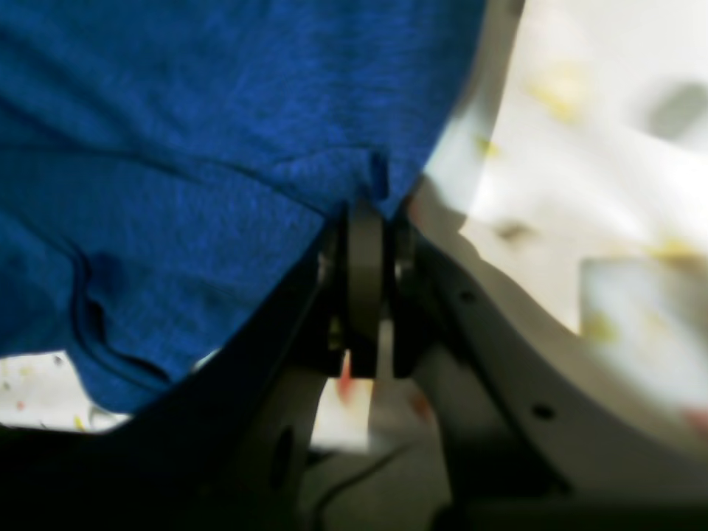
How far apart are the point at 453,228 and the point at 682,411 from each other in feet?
0.22

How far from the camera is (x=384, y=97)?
0.10 m

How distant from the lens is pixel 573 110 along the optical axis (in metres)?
0.09

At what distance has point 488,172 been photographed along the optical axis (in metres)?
0.10

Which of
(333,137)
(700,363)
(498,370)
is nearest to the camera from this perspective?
(498,370)

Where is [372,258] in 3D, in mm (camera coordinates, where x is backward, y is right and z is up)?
(-92, 4, 2)

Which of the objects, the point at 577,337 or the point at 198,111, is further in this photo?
the point at 198,111

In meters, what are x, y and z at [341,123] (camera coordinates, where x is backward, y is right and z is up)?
(-0.110, -0.003, 0.038)

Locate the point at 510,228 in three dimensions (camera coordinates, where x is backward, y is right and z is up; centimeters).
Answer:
(-10.1, 4.0, 1.0)

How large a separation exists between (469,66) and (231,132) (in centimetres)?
7.3

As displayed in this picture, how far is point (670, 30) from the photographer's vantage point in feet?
0.25

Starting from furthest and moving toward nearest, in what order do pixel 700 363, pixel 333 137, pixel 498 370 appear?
1. pixel 333 137
2. pixel 700 363
3. pixel 498 370

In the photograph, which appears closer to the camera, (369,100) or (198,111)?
(369,100)

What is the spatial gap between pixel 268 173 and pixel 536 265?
0.265 ft

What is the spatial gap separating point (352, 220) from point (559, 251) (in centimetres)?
5.1

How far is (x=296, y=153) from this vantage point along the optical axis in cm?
11.8

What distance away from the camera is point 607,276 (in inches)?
3.59

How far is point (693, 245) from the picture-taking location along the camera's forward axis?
8.2cm

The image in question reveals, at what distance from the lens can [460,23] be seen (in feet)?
0.31

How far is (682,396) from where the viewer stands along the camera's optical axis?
0.09 meters

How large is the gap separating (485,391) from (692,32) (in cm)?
8.2

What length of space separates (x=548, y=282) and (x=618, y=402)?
0.03m
